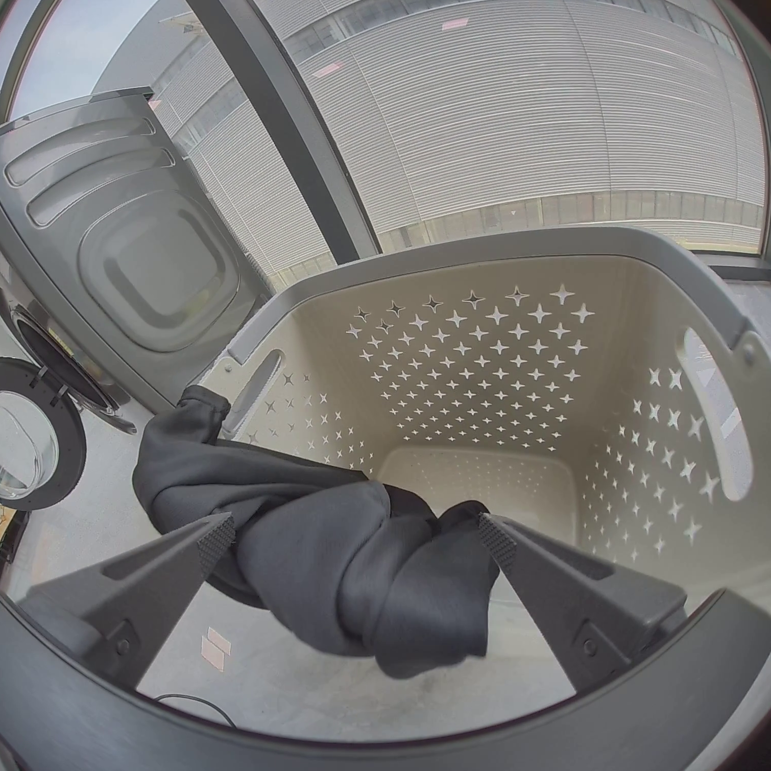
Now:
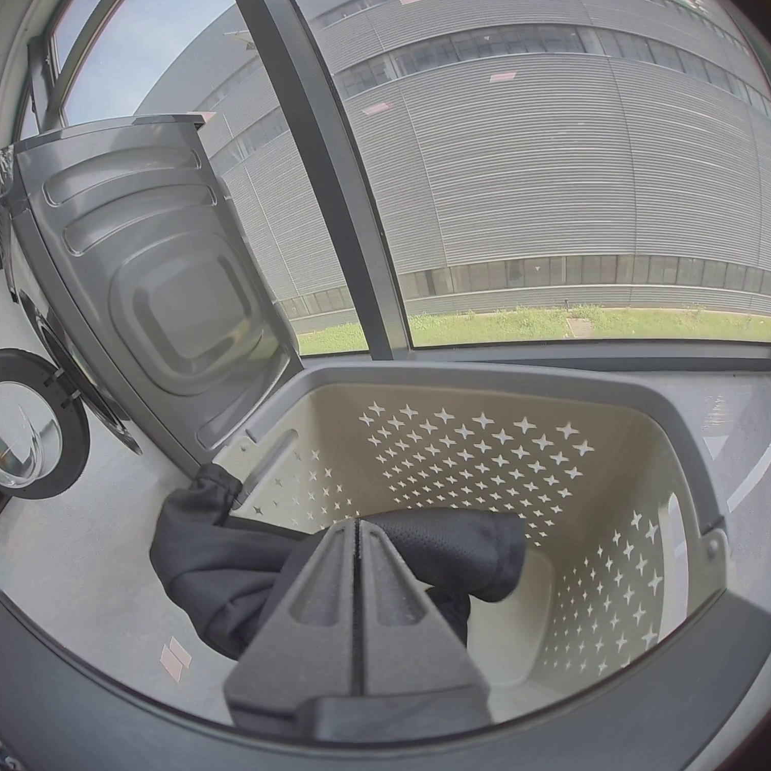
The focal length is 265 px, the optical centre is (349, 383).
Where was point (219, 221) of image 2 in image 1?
[180, 180]
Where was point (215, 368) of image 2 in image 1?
[195, 322]
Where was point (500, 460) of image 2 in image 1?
[499, 347]
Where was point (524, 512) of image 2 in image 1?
[533, 411]
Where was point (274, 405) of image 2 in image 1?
[255, 324]
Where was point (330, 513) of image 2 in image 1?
[332, 443]
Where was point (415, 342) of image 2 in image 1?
hidden
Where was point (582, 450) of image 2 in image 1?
[582, 315]
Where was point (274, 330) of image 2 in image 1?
[251, 284]
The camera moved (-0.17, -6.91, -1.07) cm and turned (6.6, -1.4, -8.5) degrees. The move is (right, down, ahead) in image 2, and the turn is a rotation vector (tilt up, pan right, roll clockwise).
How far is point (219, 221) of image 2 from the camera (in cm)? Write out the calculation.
Match in image 1: (180, 180)
Lens distortion: too large to triangulate
Estimated depth ≈ 43.9 cm
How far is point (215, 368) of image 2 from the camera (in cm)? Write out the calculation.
Match in image 1: (195, 322)
Lens distortion: too large to triangulate
Estimated depth ≈ 45.0 cm
